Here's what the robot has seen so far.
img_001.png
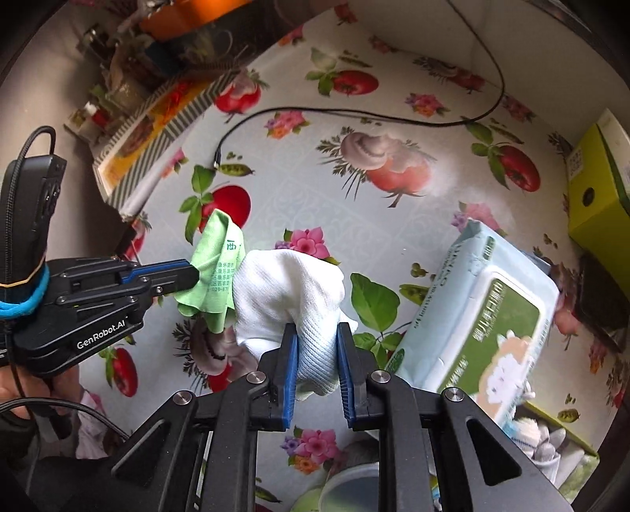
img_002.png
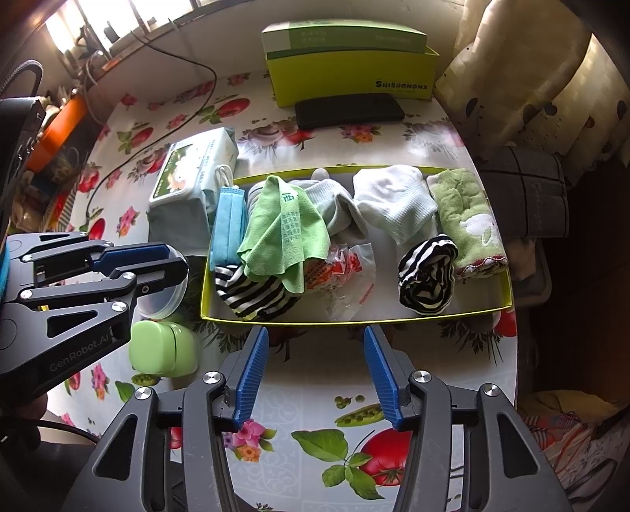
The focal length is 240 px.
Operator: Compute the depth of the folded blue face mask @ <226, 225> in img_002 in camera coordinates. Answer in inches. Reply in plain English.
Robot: 8.5 inches, roughly.
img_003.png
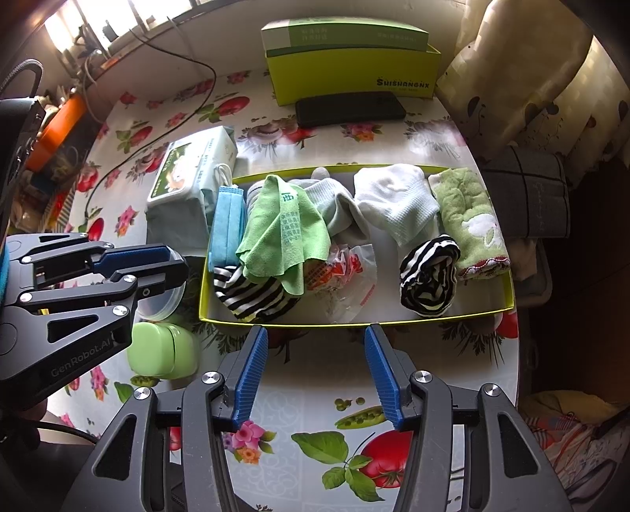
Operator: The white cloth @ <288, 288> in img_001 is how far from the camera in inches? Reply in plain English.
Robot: About 4.7 inches.
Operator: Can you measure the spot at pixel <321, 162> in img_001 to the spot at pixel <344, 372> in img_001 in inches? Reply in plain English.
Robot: Roughly 8.4 inches in a straight line.
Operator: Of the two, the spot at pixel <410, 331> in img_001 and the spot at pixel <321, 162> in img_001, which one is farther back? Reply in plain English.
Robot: My answer is the spot at pixel <321, 162> in img_001.
